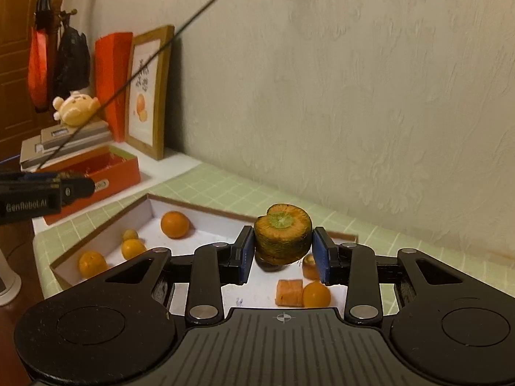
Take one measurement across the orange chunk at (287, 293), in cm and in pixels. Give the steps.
True span: about 2.8 cm
Edge pixels: (275, 293), (303, 293)
Apparent span = 303 - 275 = 28 px
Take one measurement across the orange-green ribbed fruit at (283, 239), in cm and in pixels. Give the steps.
True span: about 3.4 cm
Edge pixels: (282, 203), (285, 264)
Apparent span = sqrt((285 - 282)^2 + (264 - 203)^2) = 61 px
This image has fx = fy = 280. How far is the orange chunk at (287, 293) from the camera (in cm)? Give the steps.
Depth = focal length * true span / apparent span = 280 * 2.8 / 28 = 28.0 cm
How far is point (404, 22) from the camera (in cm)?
32.3
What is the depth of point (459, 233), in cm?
35.7
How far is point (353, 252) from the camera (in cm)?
9.4
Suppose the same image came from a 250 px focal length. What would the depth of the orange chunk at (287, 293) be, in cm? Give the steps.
Depth = focal length * true span / apparent span = 250 * 2.8 / 28 = 25.0 cm
